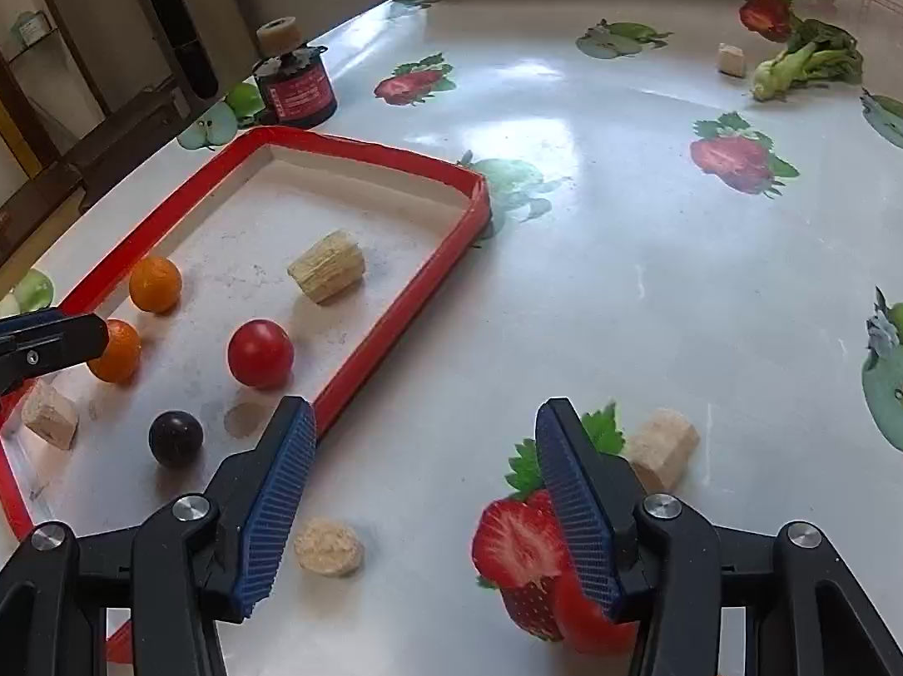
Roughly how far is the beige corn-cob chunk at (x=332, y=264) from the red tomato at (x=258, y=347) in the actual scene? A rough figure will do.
0.06 m.
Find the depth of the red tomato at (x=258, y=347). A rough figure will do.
0.22 m.
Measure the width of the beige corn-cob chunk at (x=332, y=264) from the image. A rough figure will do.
0.04 m.
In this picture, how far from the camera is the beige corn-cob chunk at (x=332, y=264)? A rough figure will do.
0.25 m.
